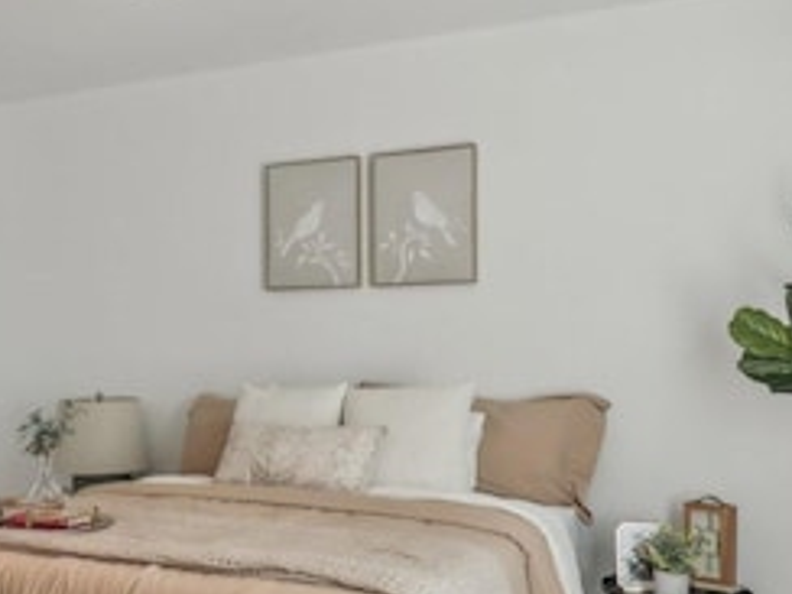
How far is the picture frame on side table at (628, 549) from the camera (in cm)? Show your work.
Edges: (637, 520), (626, 592)
Real span ≈ 23.4 cm
Span in pixels = sqrt((637 - 626)^2 + (592 - 520)^2) = 73 px
Focal length ≈ 990 px
Depth = focal length * real span / span in pixels = 990 * 23.4 / 73 = 317.3 cm
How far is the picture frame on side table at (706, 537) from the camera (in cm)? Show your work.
Edges: (708, 495), (710, 589)
Real span ≈ 30.4 cm
Span in pixels = sqrt((710 - 708)^2 + (589 - 495)^2) = 94 px
Depth = focal length * real span / span in pixels = 990 * 30.4 / 94 = 320.2 cm
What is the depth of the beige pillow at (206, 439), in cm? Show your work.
Edges: (213, 392), (200, 475)
Real span ≈ 34.7 cm
Span in pixels = sqrt((213 - 200)^2 + (475 - 392)^2) = 84 px
Depth = focal length * real span / span in pixels = 990 * 34.7 / 84 = 409.0 cm
